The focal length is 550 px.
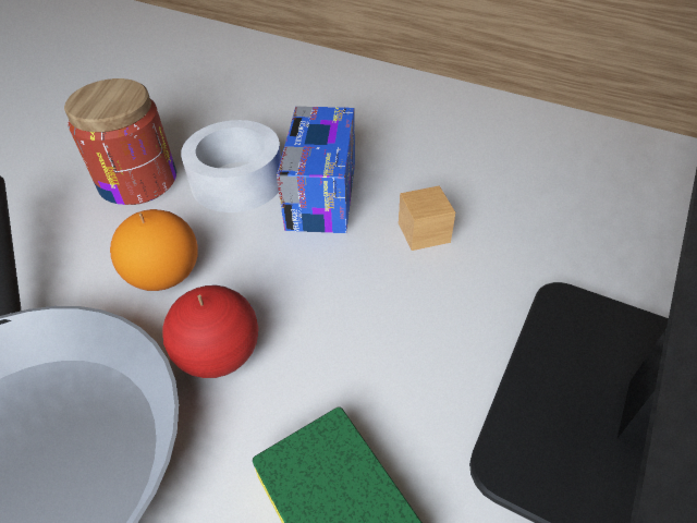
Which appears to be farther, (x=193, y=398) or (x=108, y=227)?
(x=108, y=227)

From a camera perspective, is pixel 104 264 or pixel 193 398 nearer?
pixel 193 398

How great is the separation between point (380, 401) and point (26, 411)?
11.12 inches

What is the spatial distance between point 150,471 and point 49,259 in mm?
270

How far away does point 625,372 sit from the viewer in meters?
0.441

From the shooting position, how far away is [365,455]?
1.235ft

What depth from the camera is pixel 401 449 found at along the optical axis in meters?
0.411

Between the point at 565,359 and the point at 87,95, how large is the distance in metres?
0.524

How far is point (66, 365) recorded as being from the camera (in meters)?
0.463

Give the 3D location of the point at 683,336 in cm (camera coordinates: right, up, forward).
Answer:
(17.9, -4.0, 29.1)

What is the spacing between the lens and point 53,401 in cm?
44.0

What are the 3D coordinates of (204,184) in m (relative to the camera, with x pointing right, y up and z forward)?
(-0.152, 0.081, 0.575)

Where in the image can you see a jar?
[121, 141]

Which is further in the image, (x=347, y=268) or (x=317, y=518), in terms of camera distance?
(x=347, y=268)

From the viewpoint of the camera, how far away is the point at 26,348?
18.04 inches

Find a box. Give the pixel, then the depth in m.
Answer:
[317,170], 0.524 m

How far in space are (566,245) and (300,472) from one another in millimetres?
351

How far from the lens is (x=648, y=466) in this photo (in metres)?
0.264

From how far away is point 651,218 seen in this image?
57.7 centimetres

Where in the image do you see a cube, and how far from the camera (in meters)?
(426, 218), 0.523 meters
